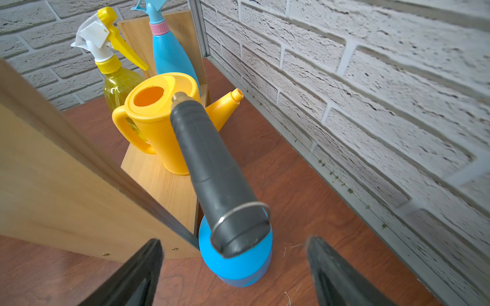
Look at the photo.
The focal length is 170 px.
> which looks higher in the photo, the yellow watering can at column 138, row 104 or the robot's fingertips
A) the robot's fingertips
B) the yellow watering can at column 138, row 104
B
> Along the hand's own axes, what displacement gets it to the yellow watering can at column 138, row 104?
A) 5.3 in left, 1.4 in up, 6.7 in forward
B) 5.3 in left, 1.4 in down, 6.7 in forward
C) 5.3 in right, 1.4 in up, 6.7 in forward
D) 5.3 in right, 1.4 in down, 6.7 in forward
A
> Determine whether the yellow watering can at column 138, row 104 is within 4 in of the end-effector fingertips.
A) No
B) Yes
A
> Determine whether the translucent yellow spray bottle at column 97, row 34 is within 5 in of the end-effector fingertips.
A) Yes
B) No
B
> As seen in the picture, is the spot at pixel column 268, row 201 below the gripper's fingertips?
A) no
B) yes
A
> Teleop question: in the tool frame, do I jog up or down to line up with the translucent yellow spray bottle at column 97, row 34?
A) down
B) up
B
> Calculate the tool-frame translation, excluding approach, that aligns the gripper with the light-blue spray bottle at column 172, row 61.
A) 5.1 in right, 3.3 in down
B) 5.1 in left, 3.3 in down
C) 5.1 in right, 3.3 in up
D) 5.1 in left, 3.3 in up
D
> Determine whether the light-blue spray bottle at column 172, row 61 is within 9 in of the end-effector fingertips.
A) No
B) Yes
A
